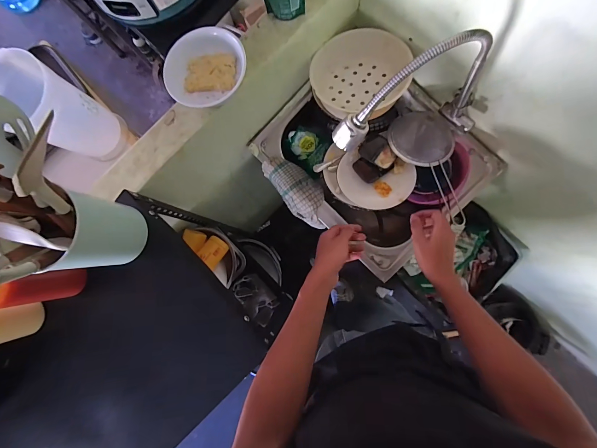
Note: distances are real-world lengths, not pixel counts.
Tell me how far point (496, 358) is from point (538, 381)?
0.049 m

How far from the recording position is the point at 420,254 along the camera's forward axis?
55.8cm

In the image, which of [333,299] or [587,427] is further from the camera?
[333,299]

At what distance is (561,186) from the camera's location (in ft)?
2.172

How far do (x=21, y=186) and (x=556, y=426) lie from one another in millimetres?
630

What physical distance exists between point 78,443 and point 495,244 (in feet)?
3.882

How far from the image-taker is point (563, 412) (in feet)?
1.184

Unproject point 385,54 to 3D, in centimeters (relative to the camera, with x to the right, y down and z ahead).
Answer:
(20.5, -40.5, 70.5)

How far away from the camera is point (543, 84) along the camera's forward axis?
1.613 feet

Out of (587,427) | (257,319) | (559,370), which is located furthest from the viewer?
(559,370)

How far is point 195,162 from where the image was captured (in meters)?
0.667

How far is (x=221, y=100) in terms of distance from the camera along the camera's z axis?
0.547 meters

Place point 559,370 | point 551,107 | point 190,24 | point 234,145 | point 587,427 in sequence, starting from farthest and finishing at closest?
1. point 559,370
2. point 234,145
3. point 190,24
4. point 551,107
5. point 587,427

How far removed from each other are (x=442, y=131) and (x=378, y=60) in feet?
0.758

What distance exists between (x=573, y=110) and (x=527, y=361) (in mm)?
404

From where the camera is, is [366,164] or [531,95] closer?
[531,95]

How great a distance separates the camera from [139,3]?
0.479m

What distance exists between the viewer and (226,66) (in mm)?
540

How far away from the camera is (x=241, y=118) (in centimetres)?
66.7

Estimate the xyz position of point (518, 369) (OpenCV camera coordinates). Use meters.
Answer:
(0.302, 0.200, 0.411)

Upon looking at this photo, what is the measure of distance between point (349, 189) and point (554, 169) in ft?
1.402

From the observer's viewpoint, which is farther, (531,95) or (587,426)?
(531,95)

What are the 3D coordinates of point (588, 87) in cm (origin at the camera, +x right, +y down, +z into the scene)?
(42.4, -20.1, 44.3)
